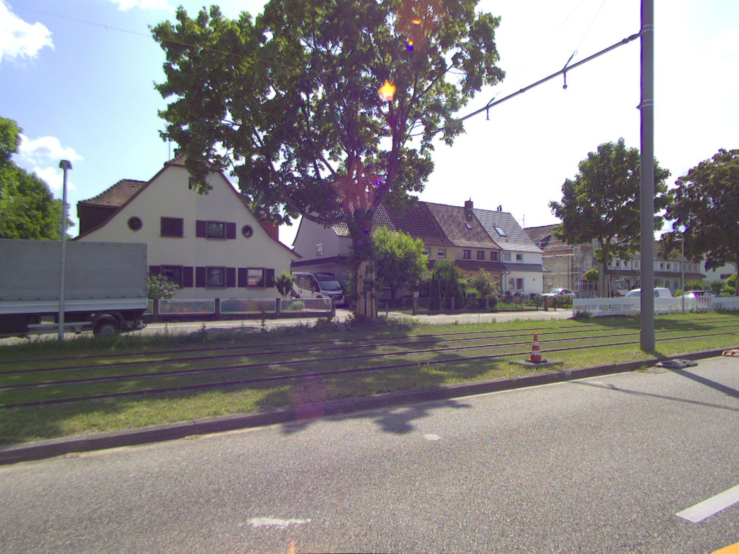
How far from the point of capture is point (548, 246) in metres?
56.1

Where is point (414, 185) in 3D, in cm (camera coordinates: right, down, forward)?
(187, -372, 1942)

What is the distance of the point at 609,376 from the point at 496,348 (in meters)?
3.36

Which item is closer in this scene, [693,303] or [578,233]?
[578,233]

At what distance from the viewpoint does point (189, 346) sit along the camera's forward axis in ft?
36.7

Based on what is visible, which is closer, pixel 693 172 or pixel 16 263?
pixel 16 263

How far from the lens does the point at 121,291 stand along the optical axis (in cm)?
1294

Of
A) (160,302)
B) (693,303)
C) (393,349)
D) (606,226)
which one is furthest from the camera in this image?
(693,303)

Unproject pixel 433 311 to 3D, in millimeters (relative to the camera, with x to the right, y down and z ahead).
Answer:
(3909, 2069, 28361)

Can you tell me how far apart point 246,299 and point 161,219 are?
263 inches

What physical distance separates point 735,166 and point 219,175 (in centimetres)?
3617

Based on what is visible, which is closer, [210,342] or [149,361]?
[149,361]

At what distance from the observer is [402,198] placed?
19.9 meters

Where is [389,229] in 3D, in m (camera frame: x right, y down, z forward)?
(1.50, -3.58, 35.84)

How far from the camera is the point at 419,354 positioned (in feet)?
34.3

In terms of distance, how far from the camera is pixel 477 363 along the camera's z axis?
341 inches

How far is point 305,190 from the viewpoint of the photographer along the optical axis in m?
16.0

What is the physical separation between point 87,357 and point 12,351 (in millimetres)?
2130

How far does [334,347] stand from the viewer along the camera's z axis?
37.2ft

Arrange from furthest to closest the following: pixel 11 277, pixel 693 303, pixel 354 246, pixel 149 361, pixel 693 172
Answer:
1. pixel 693 172
2. pixel 693 303
3. pixel 354 246
4. pixel 11 277
5. pixel 149 361

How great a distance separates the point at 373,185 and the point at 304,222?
22.2 meters

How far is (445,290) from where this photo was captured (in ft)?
102

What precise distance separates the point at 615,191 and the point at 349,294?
1643 centimetres
